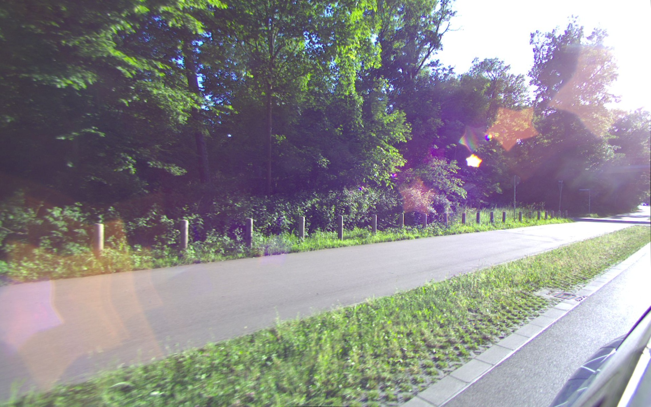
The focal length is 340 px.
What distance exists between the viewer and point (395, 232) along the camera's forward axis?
12.4 m

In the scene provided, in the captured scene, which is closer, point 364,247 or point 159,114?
point 159,114

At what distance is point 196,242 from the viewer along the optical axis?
8.31 m

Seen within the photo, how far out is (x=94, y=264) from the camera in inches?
248

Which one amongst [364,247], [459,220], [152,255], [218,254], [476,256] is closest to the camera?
[152,255]

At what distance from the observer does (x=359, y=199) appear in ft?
41.7

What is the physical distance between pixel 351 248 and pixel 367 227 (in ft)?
10.2

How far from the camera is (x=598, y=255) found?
9.11 meters

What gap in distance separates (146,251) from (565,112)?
1789 inches

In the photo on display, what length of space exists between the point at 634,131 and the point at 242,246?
234 ft

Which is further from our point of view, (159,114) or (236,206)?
(236,206)

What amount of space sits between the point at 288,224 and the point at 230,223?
5.93 feet

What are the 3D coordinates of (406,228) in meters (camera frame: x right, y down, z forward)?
(3.45, 1.11, 13.70)

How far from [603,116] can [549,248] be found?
126 feet

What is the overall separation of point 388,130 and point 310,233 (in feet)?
19.9

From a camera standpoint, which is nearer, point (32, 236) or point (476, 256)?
point (32, 236)

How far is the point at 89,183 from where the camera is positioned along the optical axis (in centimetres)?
829

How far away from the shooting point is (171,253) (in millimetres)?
7447

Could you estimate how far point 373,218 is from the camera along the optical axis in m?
11.8

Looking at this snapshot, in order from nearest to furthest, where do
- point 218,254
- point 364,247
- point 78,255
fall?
point 78,255
point 218,254
point 364,247

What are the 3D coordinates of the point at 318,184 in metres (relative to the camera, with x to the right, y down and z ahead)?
(-0.14, -0.75, 17.14)

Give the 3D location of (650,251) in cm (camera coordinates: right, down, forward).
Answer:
(1027, 155, 1048)

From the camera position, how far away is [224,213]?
29.7 feet
